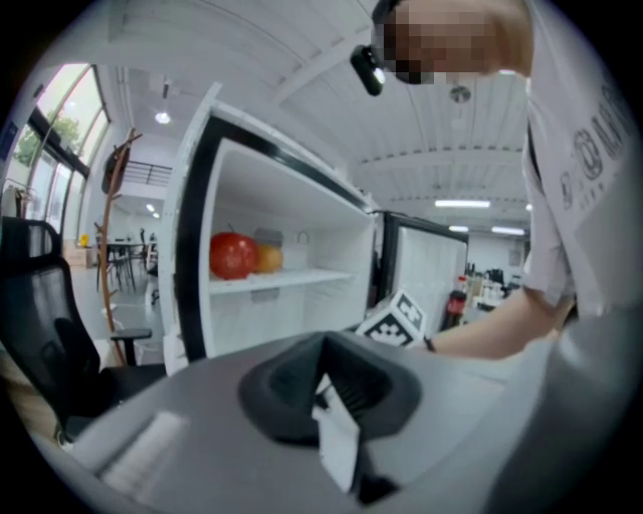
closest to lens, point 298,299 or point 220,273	point 220,273
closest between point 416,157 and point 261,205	point 261,205
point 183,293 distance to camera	105 millimetres
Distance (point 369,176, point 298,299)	3149 millimetres
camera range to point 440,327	452 millimetres
